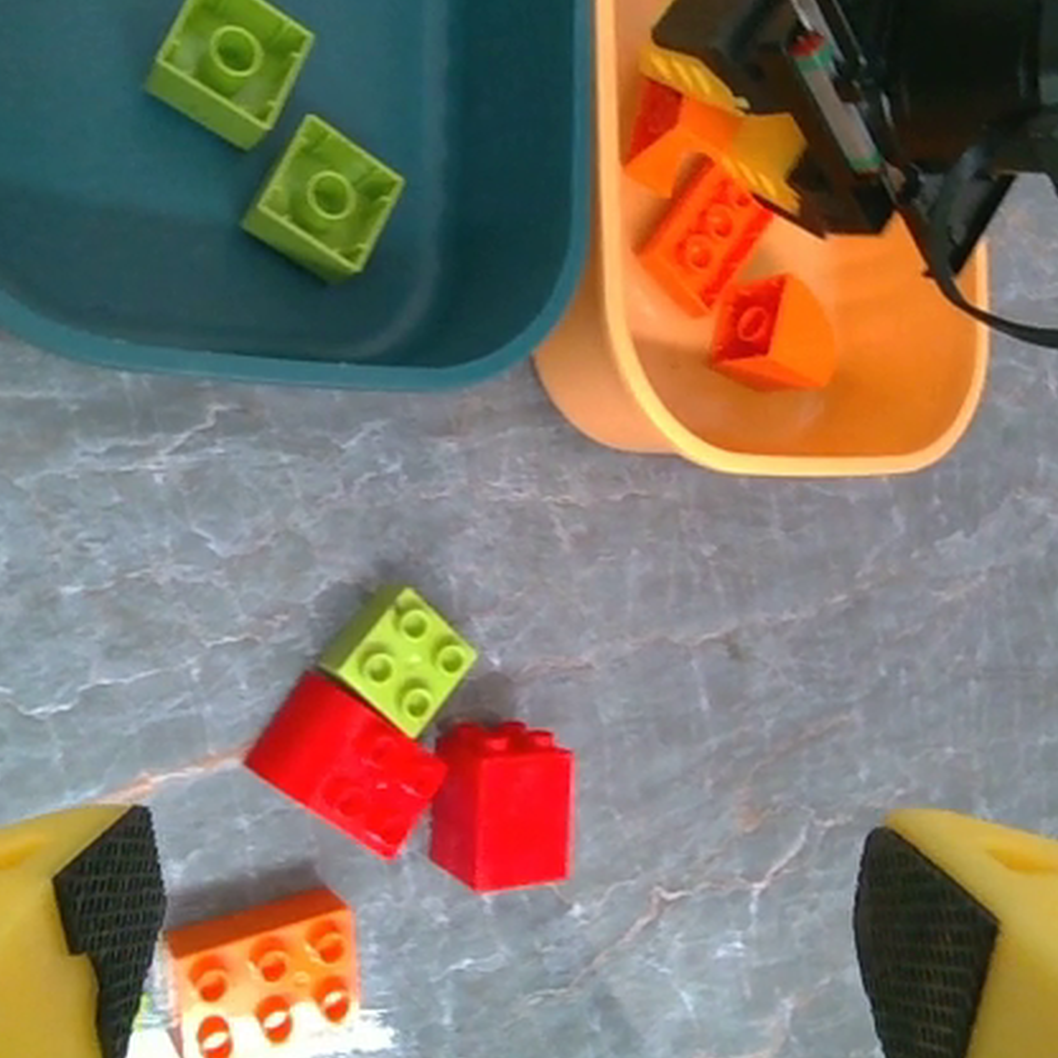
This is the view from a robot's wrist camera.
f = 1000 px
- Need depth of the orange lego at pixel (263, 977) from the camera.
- 26.0 centimeters.
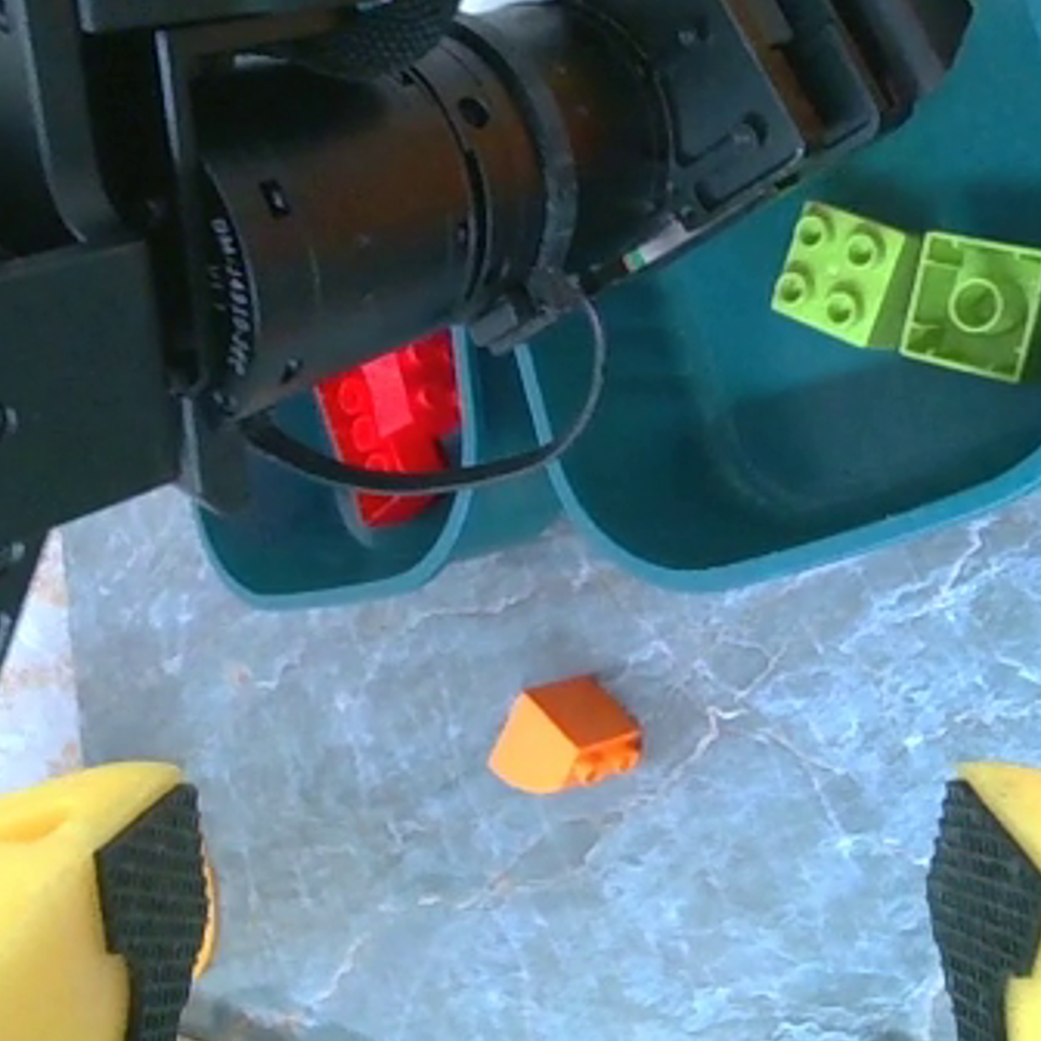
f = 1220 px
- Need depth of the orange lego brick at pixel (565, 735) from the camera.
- 37.5 centimeters.
